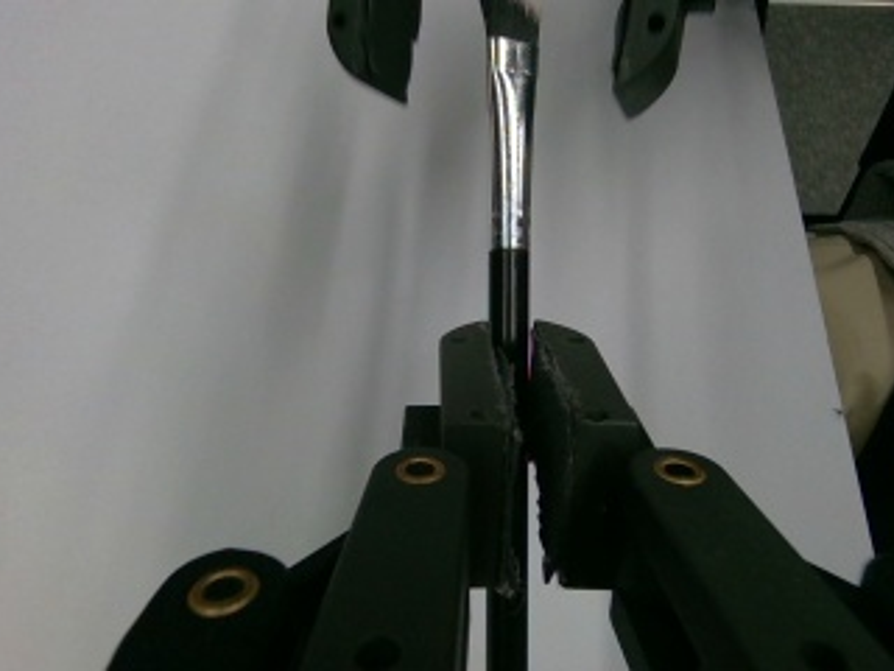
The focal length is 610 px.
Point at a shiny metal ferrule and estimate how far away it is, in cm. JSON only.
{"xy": [509, 51], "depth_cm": 9.8}
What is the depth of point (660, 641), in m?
0.063
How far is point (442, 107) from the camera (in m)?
0.268
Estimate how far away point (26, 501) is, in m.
0.204
